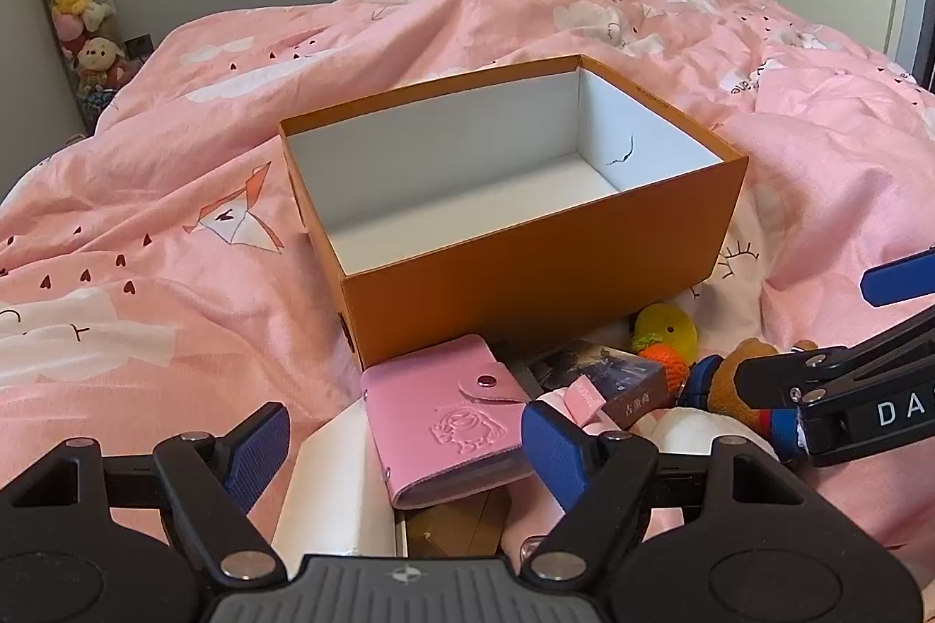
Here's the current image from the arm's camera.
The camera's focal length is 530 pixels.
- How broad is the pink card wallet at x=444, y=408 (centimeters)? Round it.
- 8 cm or so.
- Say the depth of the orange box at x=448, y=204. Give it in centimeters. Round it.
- Roughly 49 cm.
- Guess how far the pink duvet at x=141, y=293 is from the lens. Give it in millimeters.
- Around 378 mm.
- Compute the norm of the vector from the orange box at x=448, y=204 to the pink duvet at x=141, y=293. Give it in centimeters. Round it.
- approx 29 cm
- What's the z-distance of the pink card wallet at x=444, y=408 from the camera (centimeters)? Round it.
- 26 cm, roughly.
